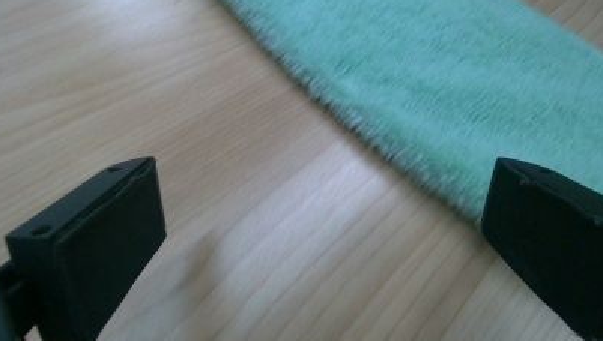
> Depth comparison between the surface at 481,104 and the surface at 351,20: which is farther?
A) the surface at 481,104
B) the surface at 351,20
B
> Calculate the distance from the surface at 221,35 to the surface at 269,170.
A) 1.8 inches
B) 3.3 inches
B
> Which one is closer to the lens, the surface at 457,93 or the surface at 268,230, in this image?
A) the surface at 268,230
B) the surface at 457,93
A
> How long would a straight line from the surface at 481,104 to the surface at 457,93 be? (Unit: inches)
0.4 inches
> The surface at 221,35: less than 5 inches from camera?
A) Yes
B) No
B
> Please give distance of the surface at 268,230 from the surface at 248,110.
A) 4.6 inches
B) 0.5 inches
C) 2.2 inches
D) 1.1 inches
C
